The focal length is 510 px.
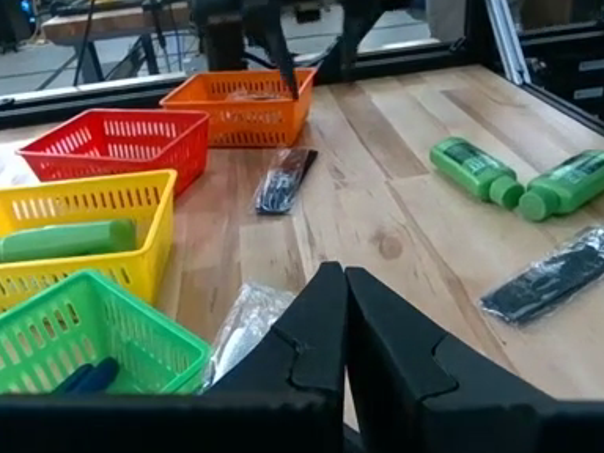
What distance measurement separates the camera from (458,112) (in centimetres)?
68.6

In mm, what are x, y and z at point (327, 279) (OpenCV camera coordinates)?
(5, 10, 98)

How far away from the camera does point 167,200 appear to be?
42.0 cm

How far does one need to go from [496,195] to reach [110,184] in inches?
13.97

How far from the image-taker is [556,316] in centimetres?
33.6

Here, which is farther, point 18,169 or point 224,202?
point 18,169

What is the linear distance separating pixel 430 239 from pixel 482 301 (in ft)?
0.298

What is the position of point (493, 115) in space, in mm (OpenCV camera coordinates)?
(249, -145, 663)

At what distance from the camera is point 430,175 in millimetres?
540

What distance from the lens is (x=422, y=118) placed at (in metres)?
0.683

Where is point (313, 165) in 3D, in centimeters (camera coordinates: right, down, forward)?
(1.3, -7.1, 59.0)

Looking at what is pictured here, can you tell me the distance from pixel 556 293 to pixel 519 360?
71mm

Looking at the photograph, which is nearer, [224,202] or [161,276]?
[161,276]

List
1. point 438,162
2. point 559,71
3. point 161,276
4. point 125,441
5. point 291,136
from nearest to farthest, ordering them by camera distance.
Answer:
point 125,441
point 161,276
point 438,162
point 291,136
point 559,71

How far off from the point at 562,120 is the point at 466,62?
0.949 feet

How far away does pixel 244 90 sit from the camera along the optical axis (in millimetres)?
727

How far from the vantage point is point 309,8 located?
39.4 centimetres

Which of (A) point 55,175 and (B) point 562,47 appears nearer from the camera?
(A) point 55,175

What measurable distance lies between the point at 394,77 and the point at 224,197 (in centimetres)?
44.3

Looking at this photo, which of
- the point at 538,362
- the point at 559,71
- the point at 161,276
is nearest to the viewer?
the point at 538,362

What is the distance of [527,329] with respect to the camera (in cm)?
32.9

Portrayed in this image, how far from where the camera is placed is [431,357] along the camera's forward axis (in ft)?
0.221

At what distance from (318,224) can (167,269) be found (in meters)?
0.143
